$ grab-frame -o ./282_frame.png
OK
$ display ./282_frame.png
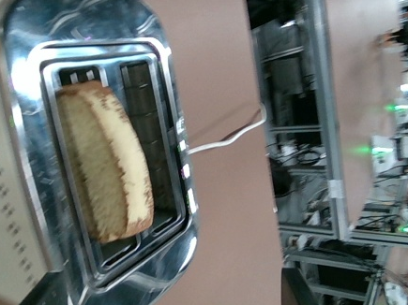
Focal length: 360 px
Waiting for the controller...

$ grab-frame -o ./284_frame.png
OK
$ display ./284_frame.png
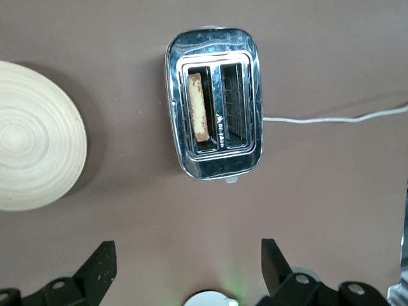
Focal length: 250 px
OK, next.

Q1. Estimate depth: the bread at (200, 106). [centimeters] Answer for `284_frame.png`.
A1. Maybe 40.8 cm.

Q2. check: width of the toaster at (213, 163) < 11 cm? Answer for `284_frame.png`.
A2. No

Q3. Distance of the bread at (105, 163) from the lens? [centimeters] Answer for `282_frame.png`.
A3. Around 21.2 cm.

